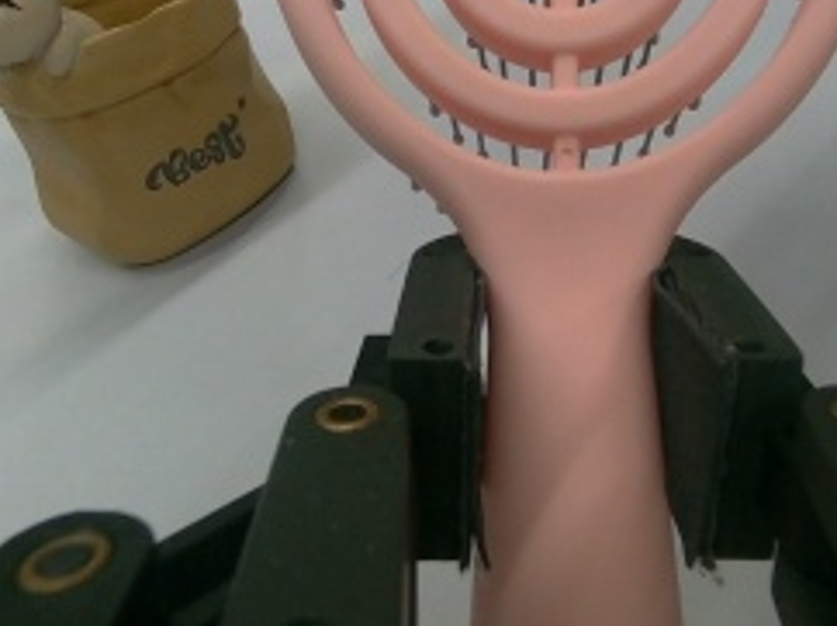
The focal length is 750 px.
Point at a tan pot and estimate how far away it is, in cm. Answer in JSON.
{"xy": [153, 133], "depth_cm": 21.8}
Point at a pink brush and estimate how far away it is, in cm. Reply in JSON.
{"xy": [568, 219], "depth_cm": 8.1}
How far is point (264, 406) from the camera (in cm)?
20.5
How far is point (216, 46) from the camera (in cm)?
22.1
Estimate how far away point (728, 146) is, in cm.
8.1
